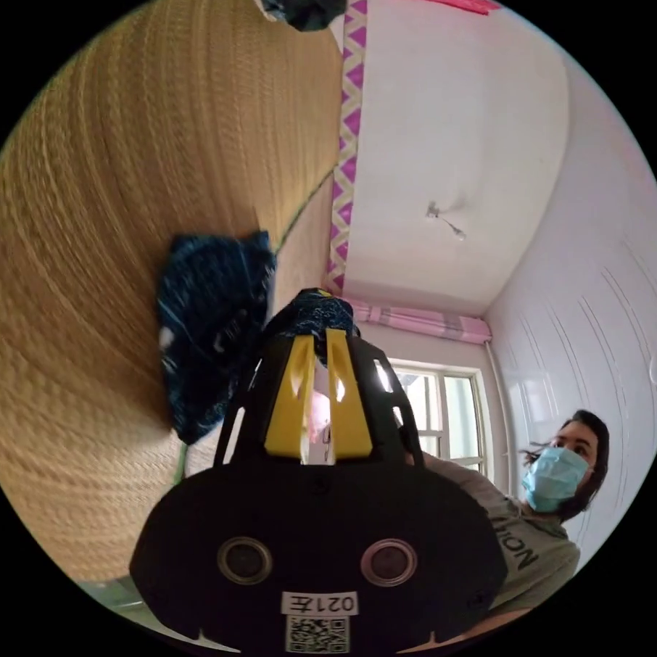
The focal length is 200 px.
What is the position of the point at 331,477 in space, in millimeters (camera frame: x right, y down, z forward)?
(1, 41, 48)

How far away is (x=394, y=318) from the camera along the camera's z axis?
2148 millimetres

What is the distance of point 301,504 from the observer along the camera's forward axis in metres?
0.041

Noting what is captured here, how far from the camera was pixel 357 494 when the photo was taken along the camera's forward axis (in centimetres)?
4.4

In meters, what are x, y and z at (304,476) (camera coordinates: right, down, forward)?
(-0.007, 0.041, 0.048)

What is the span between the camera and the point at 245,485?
4.4 centimetres

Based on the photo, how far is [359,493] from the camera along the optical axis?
44 mm

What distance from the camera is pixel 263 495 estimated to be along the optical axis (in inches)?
1.68

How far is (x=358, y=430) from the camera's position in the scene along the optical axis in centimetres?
6.8

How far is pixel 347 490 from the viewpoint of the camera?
45 mm

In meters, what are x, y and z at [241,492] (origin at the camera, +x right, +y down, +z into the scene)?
(-0.024, 0.045, 0.043)

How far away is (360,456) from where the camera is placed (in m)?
0.061
